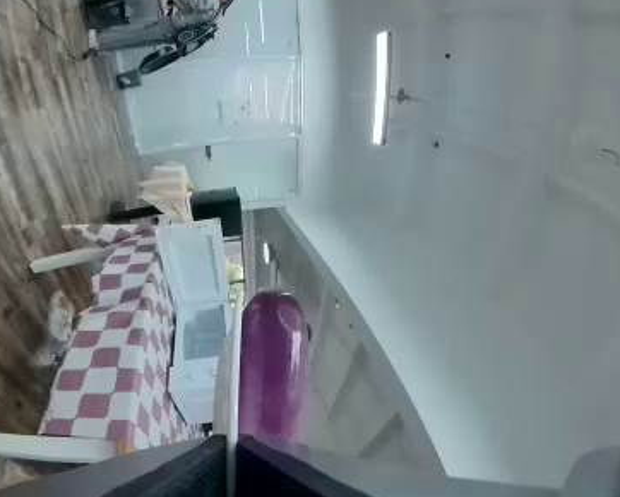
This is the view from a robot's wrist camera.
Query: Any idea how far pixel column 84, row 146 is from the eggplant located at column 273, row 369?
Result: 8.0 ft.
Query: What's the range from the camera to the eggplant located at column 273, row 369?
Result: 0.4 ft.
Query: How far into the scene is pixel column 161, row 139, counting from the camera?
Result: 10.6 ft.
